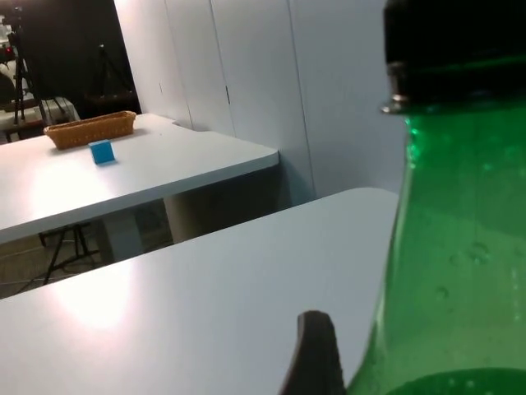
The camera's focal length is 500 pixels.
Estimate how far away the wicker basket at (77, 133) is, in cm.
157.1
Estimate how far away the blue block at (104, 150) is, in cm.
121.4
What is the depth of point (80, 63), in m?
4.403
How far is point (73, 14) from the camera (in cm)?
429.2
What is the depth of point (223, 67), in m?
1.212
